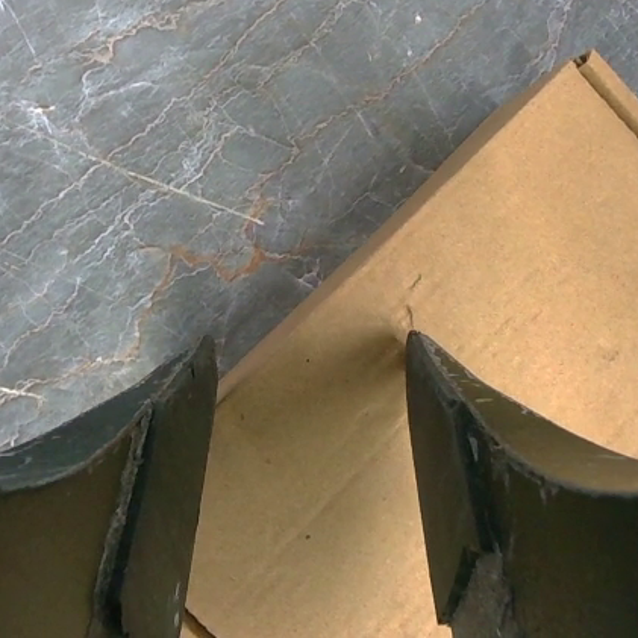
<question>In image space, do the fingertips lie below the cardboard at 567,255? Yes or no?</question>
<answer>Yes.</answer>
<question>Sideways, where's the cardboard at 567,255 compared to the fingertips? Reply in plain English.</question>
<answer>7.0 centimeters right, roughly.</answer>
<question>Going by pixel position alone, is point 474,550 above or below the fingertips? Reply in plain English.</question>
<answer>In the image, point 474,550 is below the fingertips.</answer>
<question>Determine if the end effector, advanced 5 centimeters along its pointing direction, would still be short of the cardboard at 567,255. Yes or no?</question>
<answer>no</answer>
